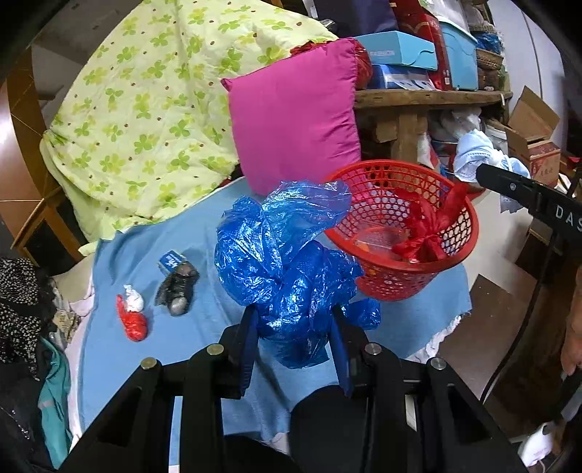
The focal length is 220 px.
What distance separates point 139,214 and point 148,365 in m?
1.007

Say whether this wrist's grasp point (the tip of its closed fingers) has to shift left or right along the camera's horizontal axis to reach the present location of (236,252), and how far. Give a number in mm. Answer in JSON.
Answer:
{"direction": "left", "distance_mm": 26}

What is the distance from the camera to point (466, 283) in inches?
13.44

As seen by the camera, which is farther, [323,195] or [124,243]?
[124,243]

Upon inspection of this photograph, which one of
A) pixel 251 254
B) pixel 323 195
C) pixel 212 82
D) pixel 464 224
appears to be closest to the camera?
pixel 251 254

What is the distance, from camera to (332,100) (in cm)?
34.2

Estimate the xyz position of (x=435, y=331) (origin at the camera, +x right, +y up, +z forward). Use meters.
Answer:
(0.254, -0.142, 0.311)

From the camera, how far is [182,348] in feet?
1.120

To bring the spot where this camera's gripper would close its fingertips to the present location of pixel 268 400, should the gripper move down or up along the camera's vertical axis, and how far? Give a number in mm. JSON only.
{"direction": "down", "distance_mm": 173}

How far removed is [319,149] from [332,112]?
3.16 inches

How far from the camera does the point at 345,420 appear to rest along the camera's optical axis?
0.219 metres

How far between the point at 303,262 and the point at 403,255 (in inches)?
9.41

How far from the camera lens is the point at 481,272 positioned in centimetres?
47.5

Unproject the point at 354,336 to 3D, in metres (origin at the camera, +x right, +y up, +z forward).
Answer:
(0.027, -0.036, 0.086)

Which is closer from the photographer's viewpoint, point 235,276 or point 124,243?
point 235,276

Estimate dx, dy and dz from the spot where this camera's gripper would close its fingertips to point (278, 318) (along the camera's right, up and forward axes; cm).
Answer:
(-0.5, 0.3, -3.1)

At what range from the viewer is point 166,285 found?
39.9 cm

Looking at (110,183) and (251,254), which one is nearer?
(251,254)

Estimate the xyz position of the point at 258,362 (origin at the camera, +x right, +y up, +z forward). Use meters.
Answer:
(-0.045, -0.162, 0.290)

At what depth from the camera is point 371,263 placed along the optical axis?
0.219 m

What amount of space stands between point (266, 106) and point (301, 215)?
41.9 centimetres

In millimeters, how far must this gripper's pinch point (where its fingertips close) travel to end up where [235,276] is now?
42

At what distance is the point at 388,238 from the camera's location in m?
0.396

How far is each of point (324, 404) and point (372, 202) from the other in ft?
1.158

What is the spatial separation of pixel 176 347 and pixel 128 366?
153 millimetres

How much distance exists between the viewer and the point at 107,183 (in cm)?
74.9

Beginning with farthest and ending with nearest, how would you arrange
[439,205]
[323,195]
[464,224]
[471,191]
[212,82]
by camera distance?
[471,191]
[212,82]
[439,205]
[464,224]
[323,195]
